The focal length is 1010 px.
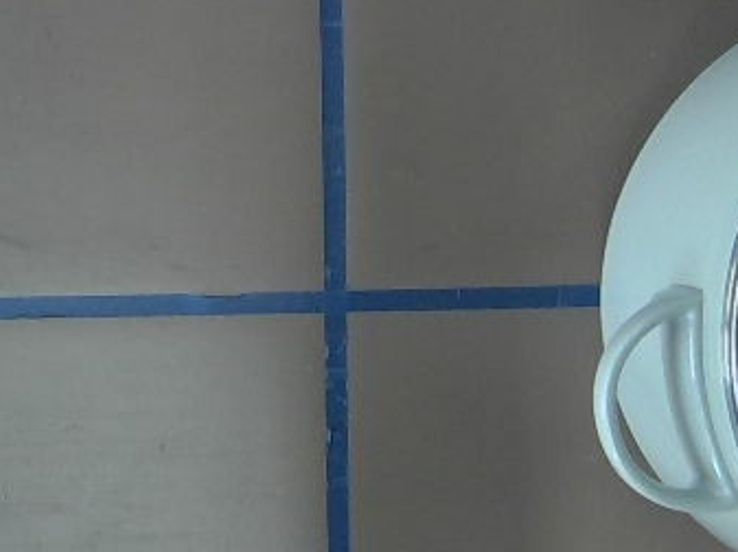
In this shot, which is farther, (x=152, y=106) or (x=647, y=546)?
(x=647, y=546)

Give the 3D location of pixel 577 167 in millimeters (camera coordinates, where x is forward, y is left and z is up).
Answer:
(453, -89, 47)

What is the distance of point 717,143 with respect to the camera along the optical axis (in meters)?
0.36

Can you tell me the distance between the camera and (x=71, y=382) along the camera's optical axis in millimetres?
440

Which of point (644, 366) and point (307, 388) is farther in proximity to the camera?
point (307, 388)

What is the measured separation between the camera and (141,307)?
441 mm

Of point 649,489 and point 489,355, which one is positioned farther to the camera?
point 489,355

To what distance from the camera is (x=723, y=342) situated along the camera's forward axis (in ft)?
1.07

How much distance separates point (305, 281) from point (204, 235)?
1.92 inches

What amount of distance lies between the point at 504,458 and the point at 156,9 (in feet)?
0.82

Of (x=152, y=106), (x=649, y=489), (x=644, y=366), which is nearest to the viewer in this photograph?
(x=649, y=489)

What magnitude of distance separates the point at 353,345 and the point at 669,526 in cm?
16.2

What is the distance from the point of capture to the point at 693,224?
357mm

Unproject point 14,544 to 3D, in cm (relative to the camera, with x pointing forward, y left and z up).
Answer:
(44.4, 16.0, -12.2)

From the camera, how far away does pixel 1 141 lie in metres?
0.43

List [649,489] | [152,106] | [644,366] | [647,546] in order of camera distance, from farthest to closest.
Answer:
[647,546] > [152,106] > [644,366] > [649,489]

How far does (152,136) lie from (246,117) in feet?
0.14

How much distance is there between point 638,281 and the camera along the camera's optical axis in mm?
390

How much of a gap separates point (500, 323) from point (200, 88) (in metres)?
0.17

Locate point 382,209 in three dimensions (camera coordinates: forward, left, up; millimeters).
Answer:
(447, -5, 29)

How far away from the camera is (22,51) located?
427 mm

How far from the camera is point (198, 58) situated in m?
0.43

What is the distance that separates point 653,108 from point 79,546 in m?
0.32
